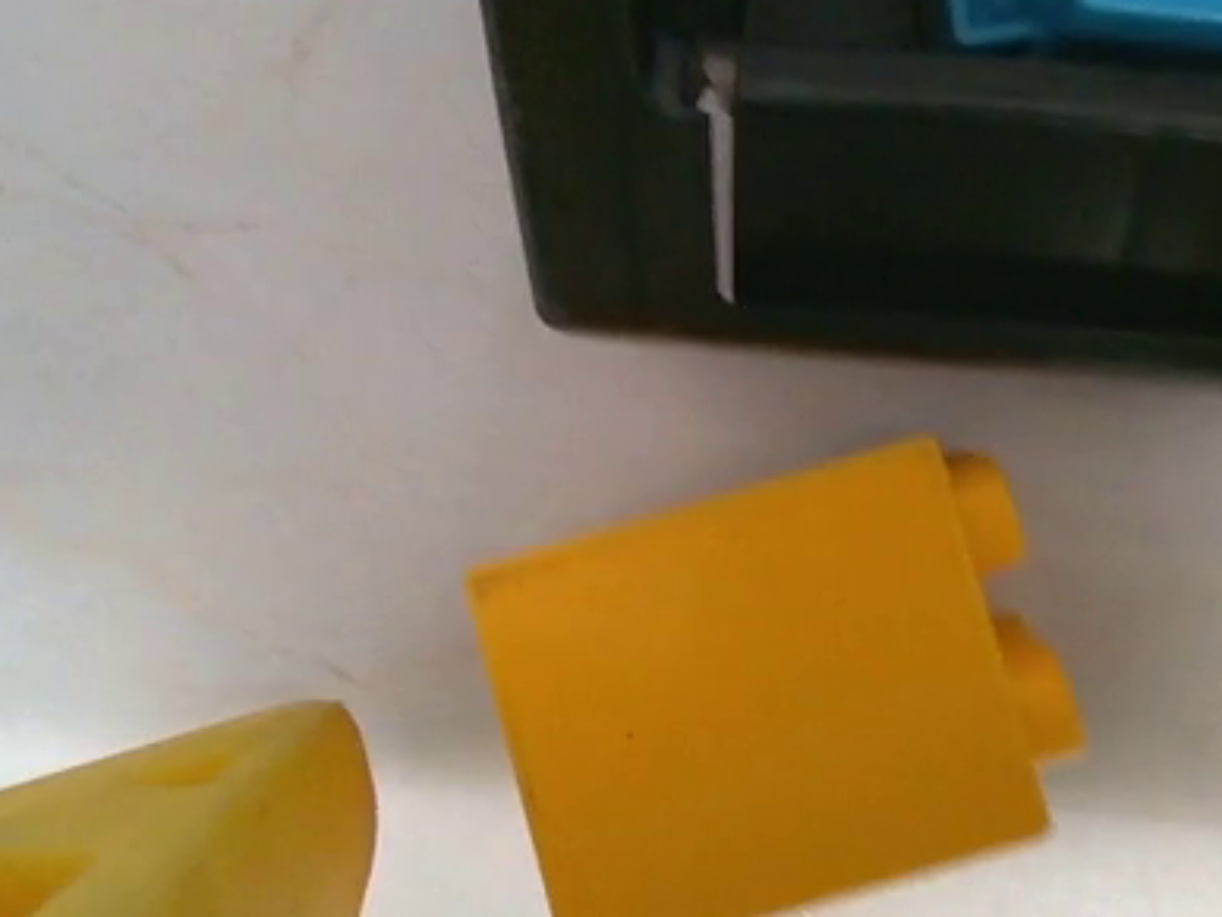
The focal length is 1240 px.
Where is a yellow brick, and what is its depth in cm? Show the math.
Pixel: (766, 697)
Endpoints: (720, 500), (836, 889)
Size in the image = sqrt((836 - 720)**2 + (889 - 500)**2) = 406 px
Real size ~ 3.0 cm
Depth = focal length * real size / size in the image = 1240 * 3.0 / 406 = 9.2 cm
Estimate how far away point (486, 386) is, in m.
0.128
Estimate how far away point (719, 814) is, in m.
0.093
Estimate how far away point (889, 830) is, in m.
0.093
